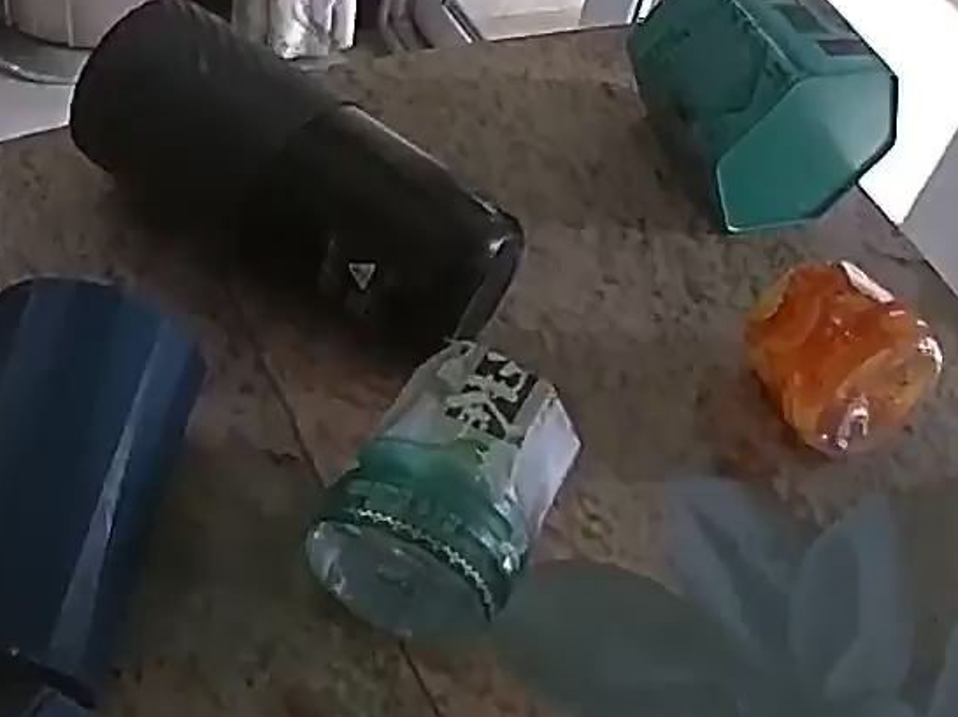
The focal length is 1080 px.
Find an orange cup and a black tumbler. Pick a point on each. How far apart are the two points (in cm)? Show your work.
Orange cup: at (844, 353), depth ≈ 38.8 cm
Black tumbler: at (293, 165), depth ≈ 36.5 cm
Difference across the image ≈ 20.9 cm
Depth difference = 38.8 - 36.5 = 2.3 cm
Straight-line distance = √(difference across the image² + depth difference²) = √(20.9² + 2.3²) = 21.0 cm
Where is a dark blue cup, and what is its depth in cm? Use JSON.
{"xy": [62, 488], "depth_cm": 28.1}
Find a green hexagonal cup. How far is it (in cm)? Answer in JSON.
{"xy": [769, 90], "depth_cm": 43.5}
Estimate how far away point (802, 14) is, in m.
0.452
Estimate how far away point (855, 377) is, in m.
0.390
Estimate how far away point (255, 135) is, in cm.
36.7
